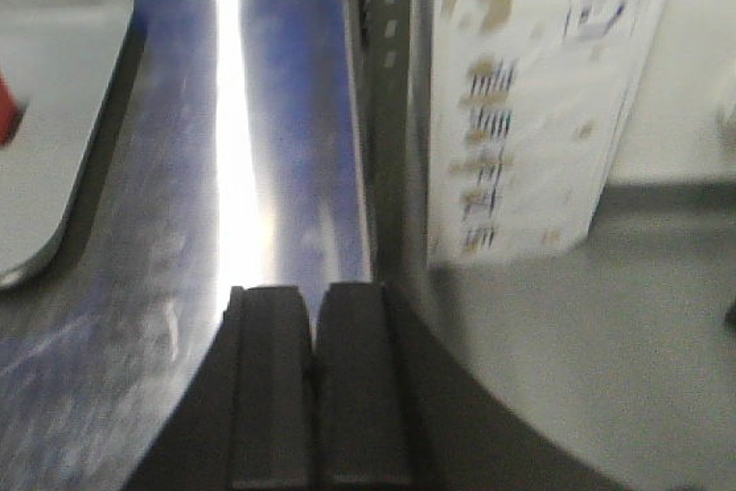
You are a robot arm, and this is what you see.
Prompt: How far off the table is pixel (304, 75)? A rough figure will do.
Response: roughly 0 cm

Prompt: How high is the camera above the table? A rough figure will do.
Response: roughly 25 cm

